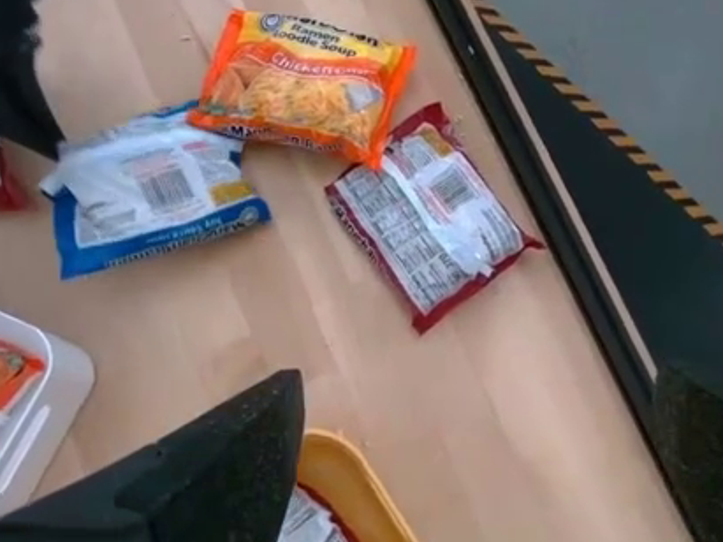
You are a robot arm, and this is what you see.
Sliding the orange packet at (305, 80) toward the blue packet at (148, 190)? Push it right or left, as the camera sees it? Format: JSON Answer: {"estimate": "left"}
To keep a tool well away from the blue packet at (148, 190), on which side of the orange packet at (305, 80) should it wait, right or left in the image? Format: JSON Answer: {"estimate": "right"}
If paint floods the photo upward from the bottom, does the blue packet at (148, 190) stay clear of it longer than the orange packet at (305, 80)? Format: JSON Answer: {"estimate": "no"}
Suppose the photo is turned upside down. Does the orange packet at (305, 80) end up nearer the top than the blue packet at (148, 190)? Format: JSON Answer: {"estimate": "no"}
